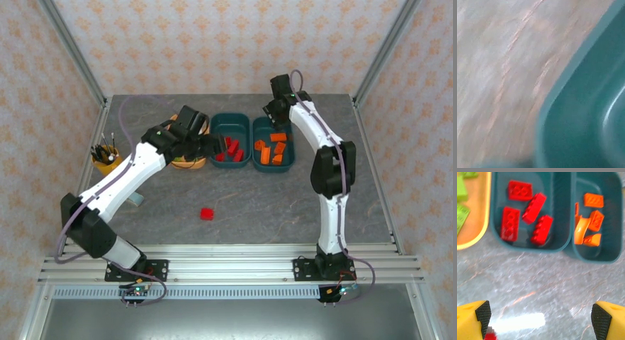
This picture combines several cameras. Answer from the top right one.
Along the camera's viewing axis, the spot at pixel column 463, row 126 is thirty-three centimetres out.
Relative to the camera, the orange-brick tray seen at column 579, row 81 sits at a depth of eighteen centimetres.
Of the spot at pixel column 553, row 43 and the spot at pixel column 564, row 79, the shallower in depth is the spot at pixel column 564, row 79.
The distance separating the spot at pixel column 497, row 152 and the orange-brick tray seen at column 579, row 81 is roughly sixteen centimetres.
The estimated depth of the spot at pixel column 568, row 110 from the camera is nineteen centimetres.
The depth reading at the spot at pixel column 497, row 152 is thirty-one centimetres.
